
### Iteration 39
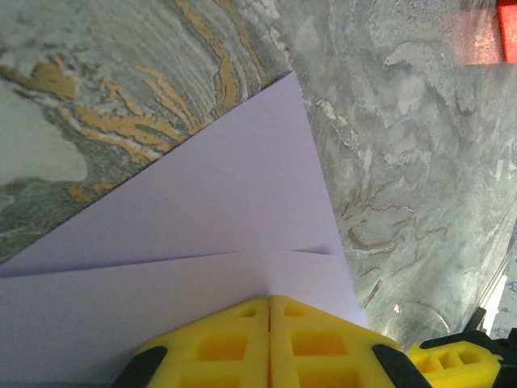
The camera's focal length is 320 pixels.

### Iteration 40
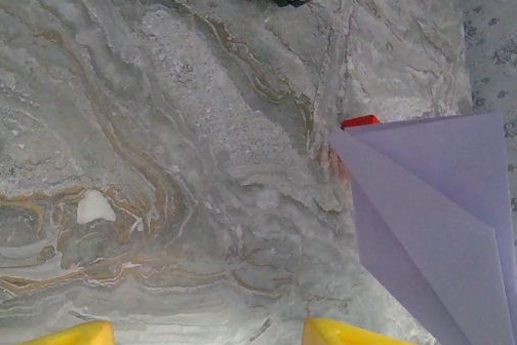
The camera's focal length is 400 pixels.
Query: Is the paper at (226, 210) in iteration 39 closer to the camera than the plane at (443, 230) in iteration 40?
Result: yes
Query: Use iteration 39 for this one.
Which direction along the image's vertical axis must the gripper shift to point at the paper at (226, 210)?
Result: up

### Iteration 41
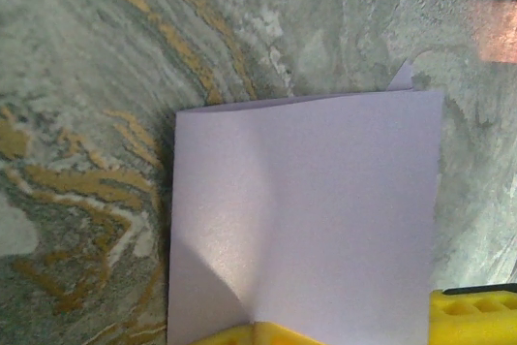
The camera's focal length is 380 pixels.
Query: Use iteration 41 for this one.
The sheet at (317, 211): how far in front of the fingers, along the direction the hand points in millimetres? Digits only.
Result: 12
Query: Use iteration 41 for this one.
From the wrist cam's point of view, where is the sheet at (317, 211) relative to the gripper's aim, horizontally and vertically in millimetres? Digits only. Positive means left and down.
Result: (-16, -30)
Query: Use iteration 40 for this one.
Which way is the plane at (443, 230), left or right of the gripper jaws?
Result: right
